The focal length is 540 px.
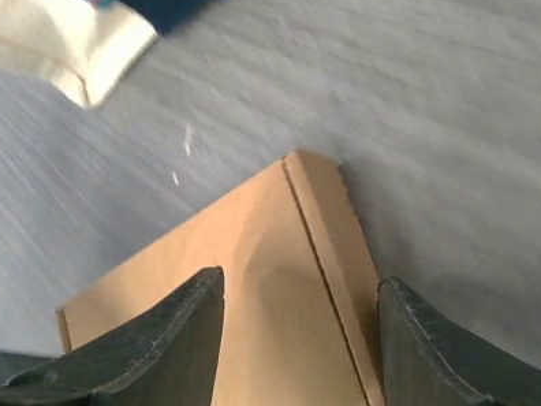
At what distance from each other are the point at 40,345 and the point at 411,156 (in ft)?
0.749

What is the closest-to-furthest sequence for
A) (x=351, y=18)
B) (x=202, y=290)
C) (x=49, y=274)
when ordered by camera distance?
(x=202, y=290) → (x=351, y=18) → (x=49, y=274)

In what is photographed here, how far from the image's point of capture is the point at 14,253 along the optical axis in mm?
312

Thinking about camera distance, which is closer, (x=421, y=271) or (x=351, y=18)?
(x=421, y=271)

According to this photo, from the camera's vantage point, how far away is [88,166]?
0.268 metres

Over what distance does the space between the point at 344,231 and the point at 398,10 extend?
0.070 meters

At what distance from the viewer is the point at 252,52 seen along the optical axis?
20.1 centimetres

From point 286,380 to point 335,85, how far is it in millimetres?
94

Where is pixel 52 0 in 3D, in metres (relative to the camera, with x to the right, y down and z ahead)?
(-0.087, -0.081, 0.223)

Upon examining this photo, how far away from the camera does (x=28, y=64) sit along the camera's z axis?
24.7 centimetres

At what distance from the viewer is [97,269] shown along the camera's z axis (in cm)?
25.8

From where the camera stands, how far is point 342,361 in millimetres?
134

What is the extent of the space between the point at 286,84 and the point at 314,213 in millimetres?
63

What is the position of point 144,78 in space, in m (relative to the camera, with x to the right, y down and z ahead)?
(-0.056, -0.055, 0.243)

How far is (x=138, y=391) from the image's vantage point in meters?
0.078

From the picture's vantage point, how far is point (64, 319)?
0.215 m

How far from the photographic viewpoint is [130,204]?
9.61 inches

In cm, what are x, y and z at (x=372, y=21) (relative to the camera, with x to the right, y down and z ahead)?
(3.2, -5.7, 16.8)

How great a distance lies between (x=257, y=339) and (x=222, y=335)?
0.015 meters

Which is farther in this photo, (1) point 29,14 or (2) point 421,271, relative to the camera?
(1) point 29,14

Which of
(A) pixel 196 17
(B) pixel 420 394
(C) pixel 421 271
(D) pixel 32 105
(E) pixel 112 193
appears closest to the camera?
(B) pixel 420 394

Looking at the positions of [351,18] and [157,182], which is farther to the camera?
[157,182]

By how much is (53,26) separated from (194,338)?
0.178 metres
